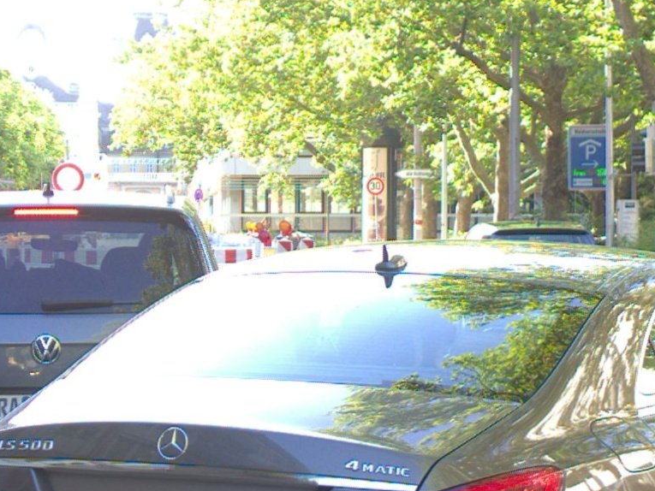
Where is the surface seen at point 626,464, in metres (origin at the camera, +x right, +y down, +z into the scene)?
(0.73, 0.53, 7.19)

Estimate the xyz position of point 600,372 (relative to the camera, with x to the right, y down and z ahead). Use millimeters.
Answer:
(685, 317, 7416)

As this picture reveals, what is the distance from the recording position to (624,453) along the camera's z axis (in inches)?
287

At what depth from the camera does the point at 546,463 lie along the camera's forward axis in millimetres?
6999

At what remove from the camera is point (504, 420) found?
22.8 feet

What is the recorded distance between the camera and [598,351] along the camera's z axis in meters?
7.38

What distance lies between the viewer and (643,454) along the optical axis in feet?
24.2

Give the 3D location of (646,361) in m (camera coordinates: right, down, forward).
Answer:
(0.77, 0.28, 7.16)

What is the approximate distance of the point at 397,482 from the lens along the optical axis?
22.3 feet

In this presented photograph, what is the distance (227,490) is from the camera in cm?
692

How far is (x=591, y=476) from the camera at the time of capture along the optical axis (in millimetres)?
6925

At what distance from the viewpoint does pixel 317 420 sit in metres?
6.95
